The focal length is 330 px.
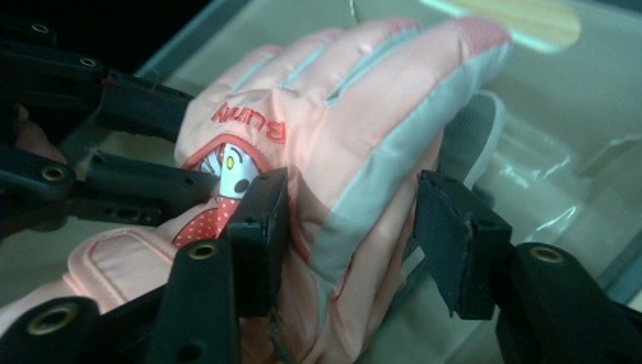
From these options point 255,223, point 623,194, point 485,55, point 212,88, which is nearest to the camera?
point 255,223

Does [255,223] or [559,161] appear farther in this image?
[559,161]

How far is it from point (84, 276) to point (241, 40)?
149mm

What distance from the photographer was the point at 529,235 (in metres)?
0.159

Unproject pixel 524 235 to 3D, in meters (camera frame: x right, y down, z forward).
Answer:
(0.100, 0.027, 0.160)

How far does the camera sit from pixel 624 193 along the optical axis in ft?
0.494

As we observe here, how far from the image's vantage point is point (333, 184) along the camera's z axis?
0.279 ft

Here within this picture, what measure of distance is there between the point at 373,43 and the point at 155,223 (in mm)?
86

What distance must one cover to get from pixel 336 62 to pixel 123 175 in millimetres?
76

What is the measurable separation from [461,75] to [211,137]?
0.244ft

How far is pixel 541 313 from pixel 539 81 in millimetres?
139

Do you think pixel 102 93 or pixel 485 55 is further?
pixel 102 93

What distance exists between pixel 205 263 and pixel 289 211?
34 mm

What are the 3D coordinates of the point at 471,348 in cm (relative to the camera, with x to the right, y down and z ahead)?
(7.0, 7.7, 15.1)

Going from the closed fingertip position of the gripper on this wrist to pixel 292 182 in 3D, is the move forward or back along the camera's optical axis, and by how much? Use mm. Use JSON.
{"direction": "back", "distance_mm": 20}

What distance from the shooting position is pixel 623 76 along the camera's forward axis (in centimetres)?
12.3

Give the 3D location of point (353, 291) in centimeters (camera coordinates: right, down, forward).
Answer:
(0.9, 3.1, 9.3)

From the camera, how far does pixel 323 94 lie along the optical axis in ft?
0.310

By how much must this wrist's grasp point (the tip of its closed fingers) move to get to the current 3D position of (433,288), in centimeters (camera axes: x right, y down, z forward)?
(4.7, 4.6, 5.0)

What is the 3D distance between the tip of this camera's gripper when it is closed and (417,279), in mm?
79

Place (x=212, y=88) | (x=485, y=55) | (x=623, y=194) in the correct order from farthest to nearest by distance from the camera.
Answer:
1. (x=623, y=194)
2. (x=212, y=88)
3. (x=485, y=55)

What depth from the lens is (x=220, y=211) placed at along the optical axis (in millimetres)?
87

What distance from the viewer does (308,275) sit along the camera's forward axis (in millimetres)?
89

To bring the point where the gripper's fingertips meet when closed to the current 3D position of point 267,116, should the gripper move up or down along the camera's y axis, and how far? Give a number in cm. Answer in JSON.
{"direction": "up", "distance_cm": 2.6}

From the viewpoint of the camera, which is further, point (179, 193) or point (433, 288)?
point (433, 288)

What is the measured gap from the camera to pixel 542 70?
0.486 ft

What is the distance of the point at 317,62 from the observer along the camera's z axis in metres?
0.103
